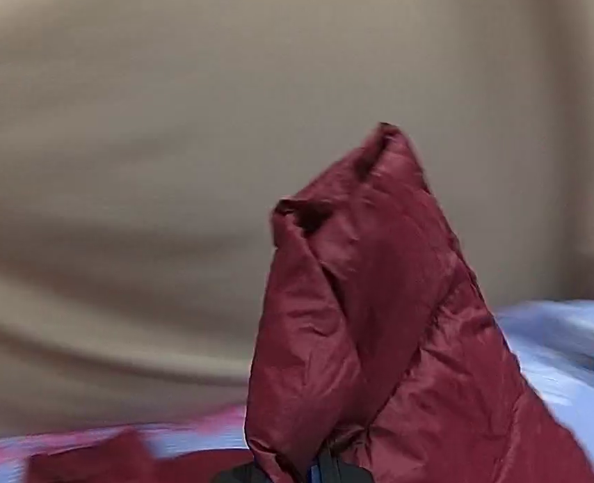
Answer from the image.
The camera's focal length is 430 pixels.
[request] Could you estimate how far pixel (251, 246) is from the camera? (in cm) Round it. Leave out the unit.
[reply] 38
[request] Please report the distance between the lens and pixel (501, 121). (in cm) Round it. Leave out the unit.
[reply] 38
[request] Could you estimate how far pixel (579, 183) is from the camera? (in cm) Round it. Leave out the unit.
[reply] 37
